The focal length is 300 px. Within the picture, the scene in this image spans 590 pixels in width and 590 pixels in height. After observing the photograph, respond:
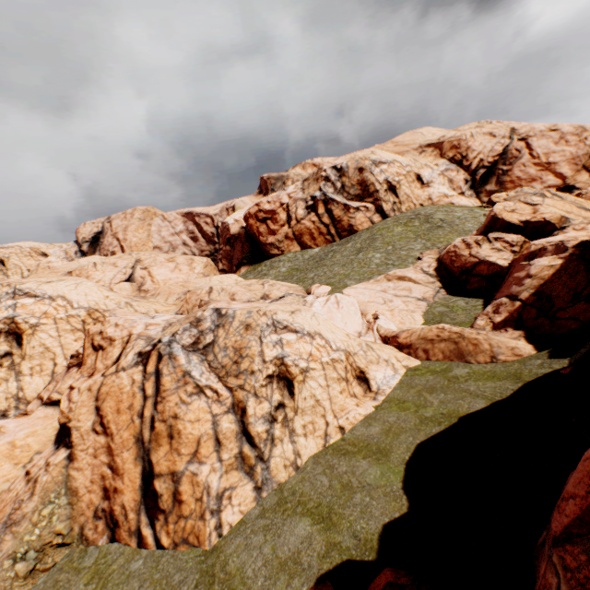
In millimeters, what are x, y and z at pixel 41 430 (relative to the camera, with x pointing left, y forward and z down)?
(13645, 15906, 7332)

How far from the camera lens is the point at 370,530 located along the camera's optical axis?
870 centimetres

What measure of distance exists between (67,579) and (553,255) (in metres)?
27.8

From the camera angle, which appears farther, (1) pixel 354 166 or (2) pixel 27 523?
(1) pixel 354 166

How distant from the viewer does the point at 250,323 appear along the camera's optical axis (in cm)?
1434

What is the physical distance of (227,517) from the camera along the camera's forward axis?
10773mm

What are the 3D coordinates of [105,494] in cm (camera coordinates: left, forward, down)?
(806, 1255, 849)

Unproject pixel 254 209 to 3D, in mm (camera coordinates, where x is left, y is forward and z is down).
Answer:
(7672, 56438, -16314)

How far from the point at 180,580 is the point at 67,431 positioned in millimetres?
8581

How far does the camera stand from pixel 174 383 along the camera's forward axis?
12.8 metres

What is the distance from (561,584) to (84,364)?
20152 millimetres

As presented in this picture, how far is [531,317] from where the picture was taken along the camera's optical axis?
52.5 ft

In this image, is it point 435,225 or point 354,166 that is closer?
point 435,225

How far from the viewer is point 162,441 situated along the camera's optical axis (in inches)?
475

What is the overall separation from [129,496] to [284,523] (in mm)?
6726

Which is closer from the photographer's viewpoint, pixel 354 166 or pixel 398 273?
pixel 398 273

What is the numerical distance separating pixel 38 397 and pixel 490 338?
1088 inches

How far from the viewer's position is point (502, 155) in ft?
195

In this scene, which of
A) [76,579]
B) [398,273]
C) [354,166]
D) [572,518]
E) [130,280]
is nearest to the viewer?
[572,518]

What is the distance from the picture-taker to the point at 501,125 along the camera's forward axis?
2382 inches

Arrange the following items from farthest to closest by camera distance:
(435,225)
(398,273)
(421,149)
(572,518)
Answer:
(421,149) → (435,225) → (398,273) → (572,518)

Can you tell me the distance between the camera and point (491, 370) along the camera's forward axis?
539 inches

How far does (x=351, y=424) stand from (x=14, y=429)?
18.0 m
